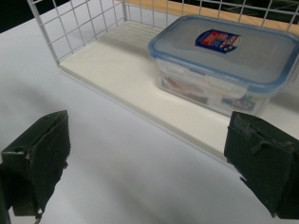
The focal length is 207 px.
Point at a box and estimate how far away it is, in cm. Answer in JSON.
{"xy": [224, 62], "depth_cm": 17.6}
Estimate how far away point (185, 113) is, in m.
0.210
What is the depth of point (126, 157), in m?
0.198
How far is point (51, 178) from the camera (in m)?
0.075
